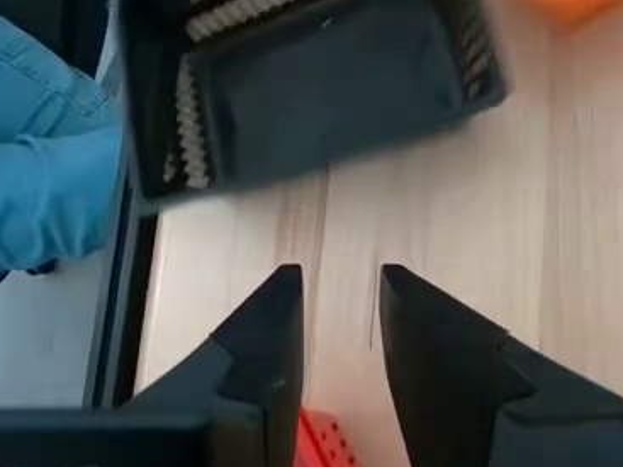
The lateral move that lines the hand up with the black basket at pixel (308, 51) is 0.4 centimetres left.
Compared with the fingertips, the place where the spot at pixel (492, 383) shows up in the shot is lower.
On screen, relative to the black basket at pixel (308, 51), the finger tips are lower.
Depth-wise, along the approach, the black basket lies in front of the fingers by 18.9 centimetres.
